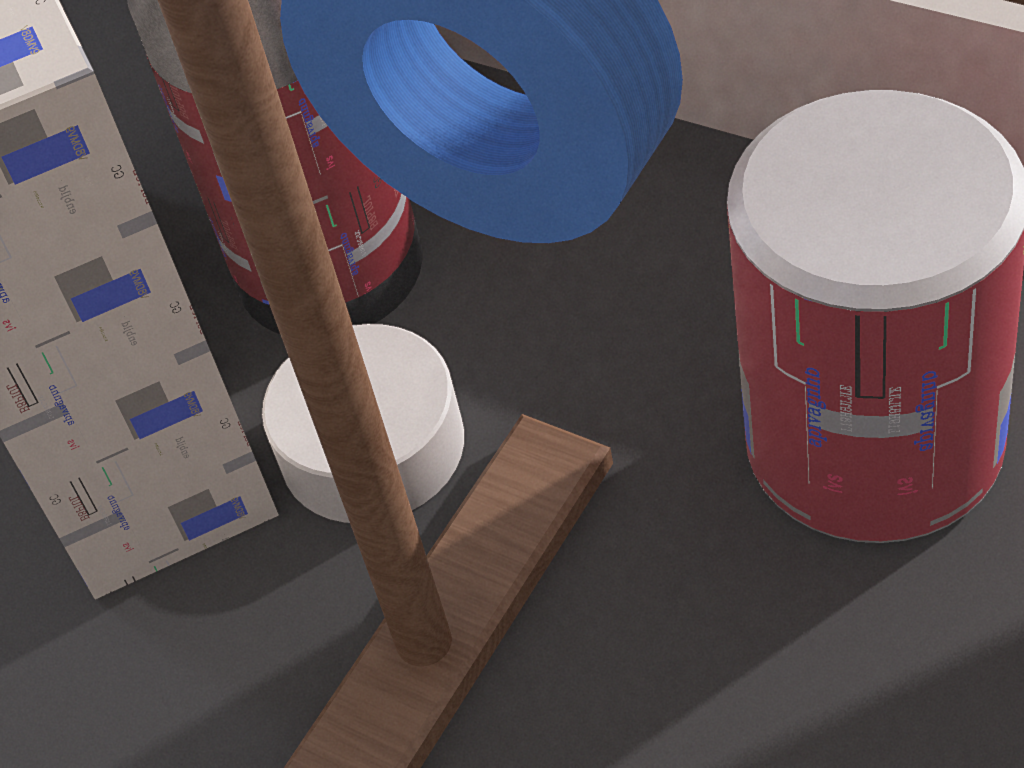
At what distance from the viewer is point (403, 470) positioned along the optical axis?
22.27 inches

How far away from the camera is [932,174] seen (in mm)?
487

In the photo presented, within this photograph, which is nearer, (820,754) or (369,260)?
(820,754)

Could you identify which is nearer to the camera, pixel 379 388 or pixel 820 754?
pixel 820 754

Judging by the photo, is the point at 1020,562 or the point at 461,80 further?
the point at 1020,562

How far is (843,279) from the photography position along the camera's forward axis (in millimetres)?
470

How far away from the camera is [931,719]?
51.7cm

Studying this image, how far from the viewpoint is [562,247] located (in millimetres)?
637

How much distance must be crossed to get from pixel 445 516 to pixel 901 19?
0.653 ft

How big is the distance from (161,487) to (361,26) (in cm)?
27.3

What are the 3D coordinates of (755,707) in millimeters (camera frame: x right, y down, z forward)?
(65, 87, 527)

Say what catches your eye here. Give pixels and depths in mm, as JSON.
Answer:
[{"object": "can", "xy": [877, 310], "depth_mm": 469}]

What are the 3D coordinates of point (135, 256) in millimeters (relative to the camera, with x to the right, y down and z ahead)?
(-94, -32, 490)

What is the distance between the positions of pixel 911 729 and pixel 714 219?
0.626ft

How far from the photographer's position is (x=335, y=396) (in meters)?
0.440

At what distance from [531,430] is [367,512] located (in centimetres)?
11.1

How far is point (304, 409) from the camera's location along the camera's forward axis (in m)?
0.578

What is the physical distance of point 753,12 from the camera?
0.609 m
